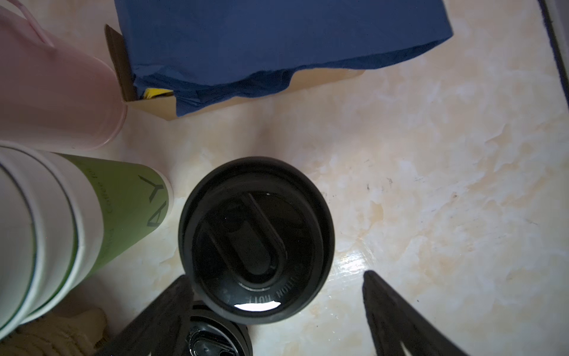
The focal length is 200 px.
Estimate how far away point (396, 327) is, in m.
0.072
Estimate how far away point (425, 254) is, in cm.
20.3
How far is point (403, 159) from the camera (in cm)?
20.2
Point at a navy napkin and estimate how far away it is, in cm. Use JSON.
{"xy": [277, 40], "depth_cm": 12.6}
